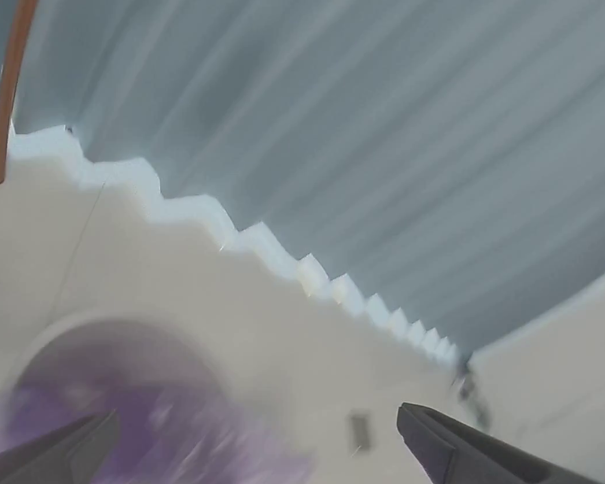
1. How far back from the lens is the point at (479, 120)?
641 millimetres
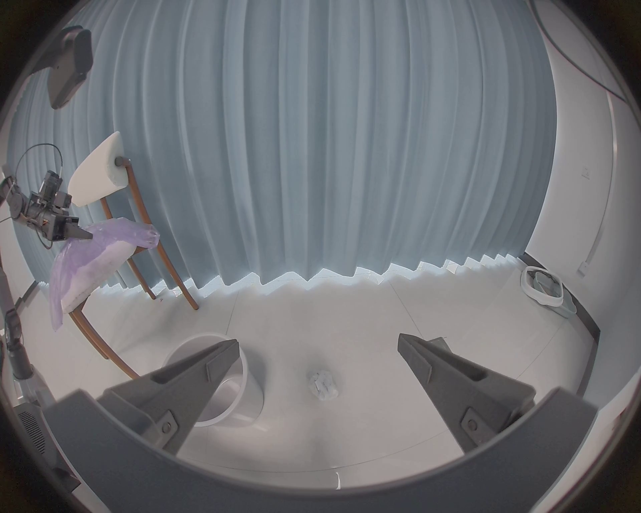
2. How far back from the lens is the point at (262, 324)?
669 millimetres
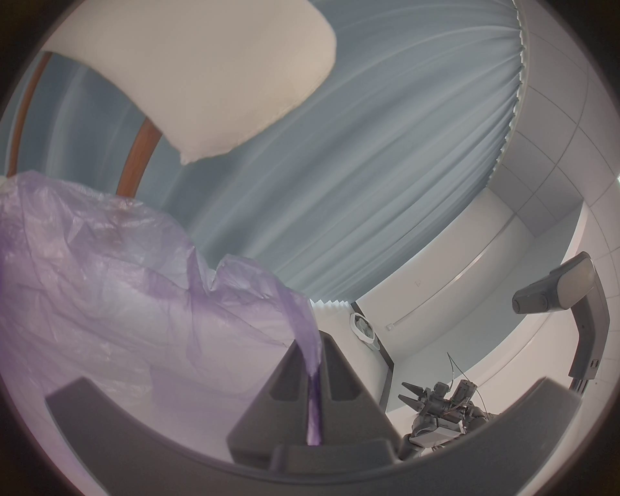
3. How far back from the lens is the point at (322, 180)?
460 millimetres
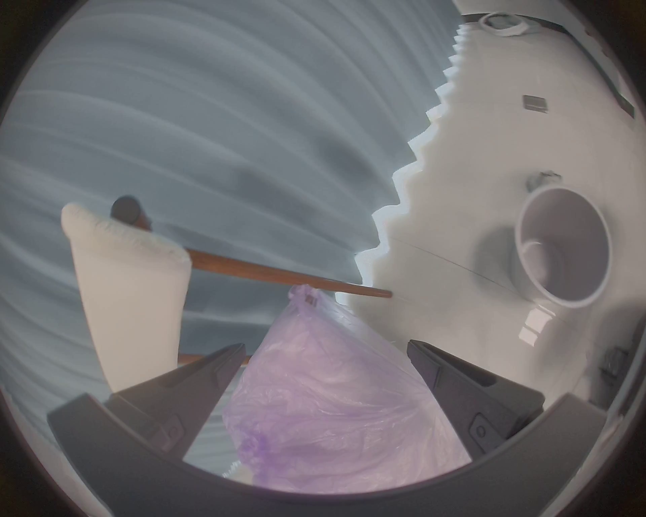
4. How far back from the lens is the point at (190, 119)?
227 millimetres
